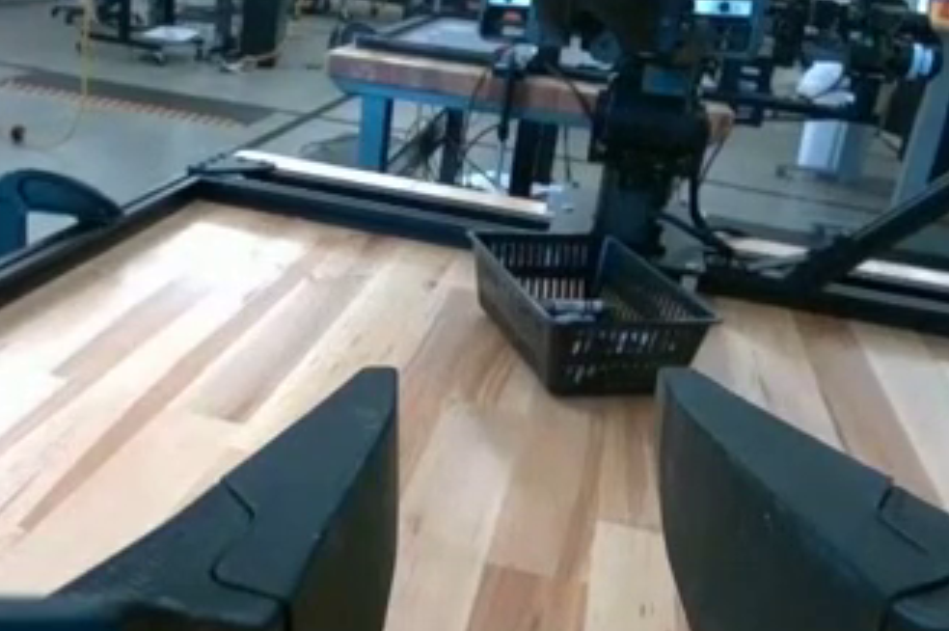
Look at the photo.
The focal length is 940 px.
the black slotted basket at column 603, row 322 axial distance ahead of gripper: 394 millimeters
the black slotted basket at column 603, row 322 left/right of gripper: right
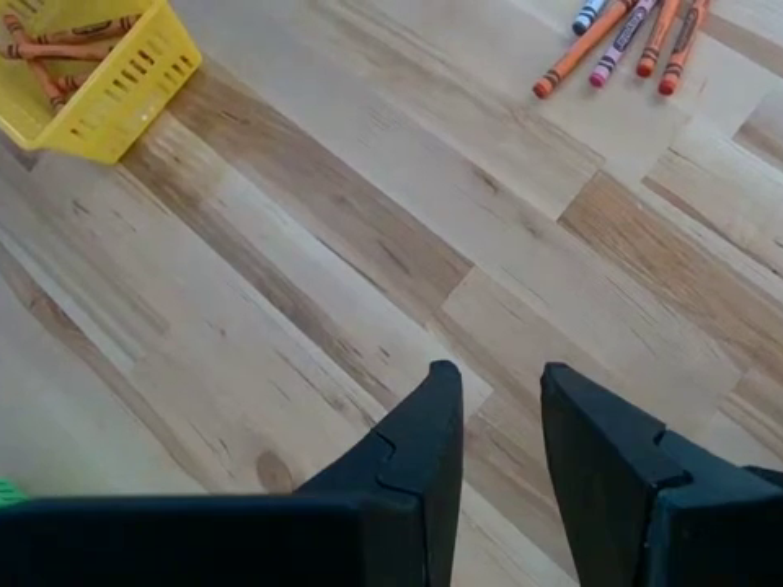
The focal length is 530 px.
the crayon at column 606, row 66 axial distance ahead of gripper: 216 millimeters
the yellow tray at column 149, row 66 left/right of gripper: left
